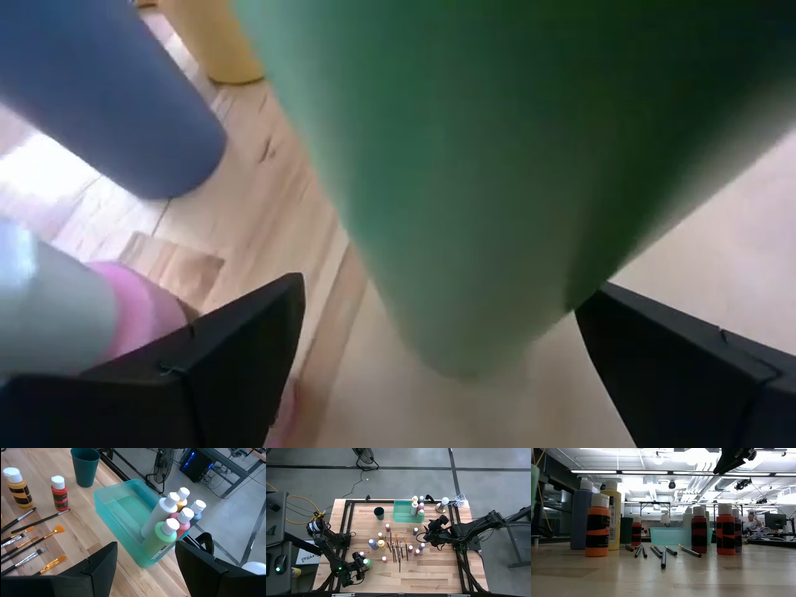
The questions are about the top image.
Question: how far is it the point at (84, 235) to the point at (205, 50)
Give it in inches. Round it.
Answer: Approx. 4in.

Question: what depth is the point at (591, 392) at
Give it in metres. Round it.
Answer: Approx. 0.13m.

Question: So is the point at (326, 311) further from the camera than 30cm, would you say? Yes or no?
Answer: No.

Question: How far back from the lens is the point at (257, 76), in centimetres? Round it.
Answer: Approx. 19cm.

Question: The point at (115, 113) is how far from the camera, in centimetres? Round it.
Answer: Approx. 13cm.

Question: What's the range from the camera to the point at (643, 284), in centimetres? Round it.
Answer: Approx. 15cm.

